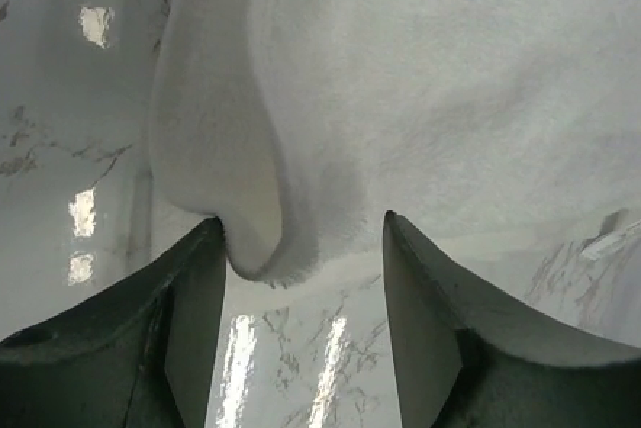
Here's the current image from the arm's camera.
sideways move needed to align with the white towel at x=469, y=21?
=> 5.4cm right
How deep is the white towel relative to the fingertips, in the gripper's pointing direction?
=> approximately 7.0cm
